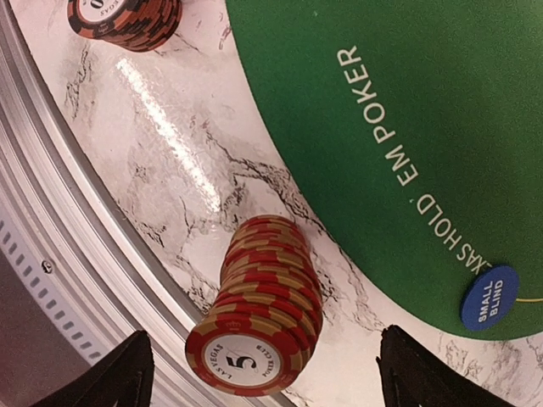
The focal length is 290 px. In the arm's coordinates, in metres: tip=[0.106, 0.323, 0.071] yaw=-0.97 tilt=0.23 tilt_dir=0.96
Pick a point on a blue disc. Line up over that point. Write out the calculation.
Blue disc: at (490, 297)
Where the gripper would land: (267, 349)
Gap right in the image ≈ 0.138 m
Gap up in the image ≈ -0.021 m (as if seen from straight overhead; perspective puts the point's pixel above the landing spot)
Image right, in the arm's axes = (cos(yaw), sin(yaw)) = (cos(-0.97), sin(-0.97)) = (0.565, -0.825)
Image up, in the arm's axes = (-sin(yaw), cos(yaw)) = (0.825, 0.565)
Move = gap right * image right + gap up * image up = 0.138 * (0.565, -0.825) + (-0.021) * (0.825, 0.565) = (0.061, -0.126) m
Target = tip + move = (0.106, 0.323) + (0.061, -0.126) = (0.167, 0.197) m
Length of the move = sqrt(0.061^2 + (-0.126)^2) = 0.140 m
Lined up already (within 0.02 m)? 0.140 >= 0.02, so no
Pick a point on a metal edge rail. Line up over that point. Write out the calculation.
Metal edge rail: at (110, 279)
Where the gripper would land: (267, 349)
Gap right in the image ≈ -0.104 m
Gap up in the image ≈ -0.012 m (as if seen from straight overhead; perspective puts the point's pixel above the landing spot)
Image right, in the arm's axes = (cos(yaw), sin(yaw)) = (cos(-0.97), sin(-0.97)) = (0.565, -0.825)
Image up, in the arm's axes = (-sin(yaw), cos(yaw)) = (0.825, 0.565)
Move = gap right * image right + gap up * image up = -0.104 * (0.565, -0.825) + (-0.012) * (0.825, 0.565) = (-0.069, 0.079) m
Target = tip + move = (0.106, 0.323) + (-0.069, 0.079) = (0.037, 0.402) m
Length of the move = sqrt((-0.069)^2 + 0.079^2) = 0.105 m
Lined up already (within 0.02 m)? 0.105 >= 0.02, so no
